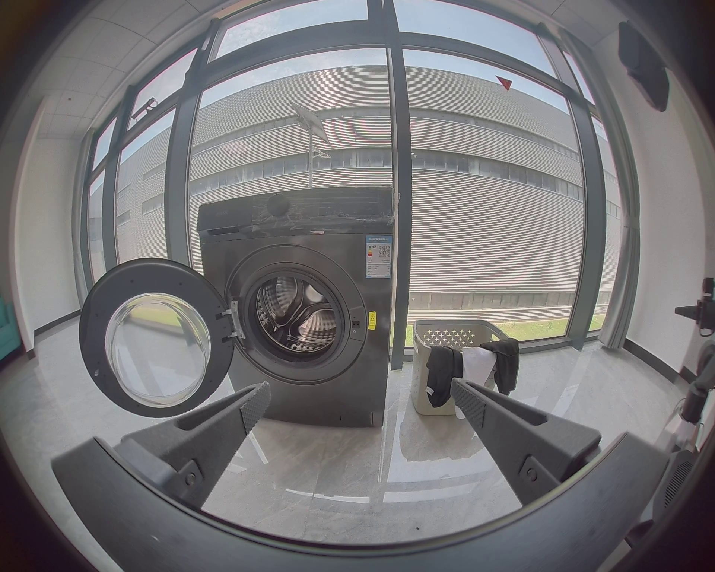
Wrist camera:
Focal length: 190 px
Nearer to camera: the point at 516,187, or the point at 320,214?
The point at 320,214.
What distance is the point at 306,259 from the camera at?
494 mm.
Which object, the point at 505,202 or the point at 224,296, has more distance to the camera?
The point at 505,202.
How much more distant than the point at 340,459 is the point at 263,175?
457 mm.
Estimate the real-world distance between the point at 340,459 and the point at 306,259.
668 mm.
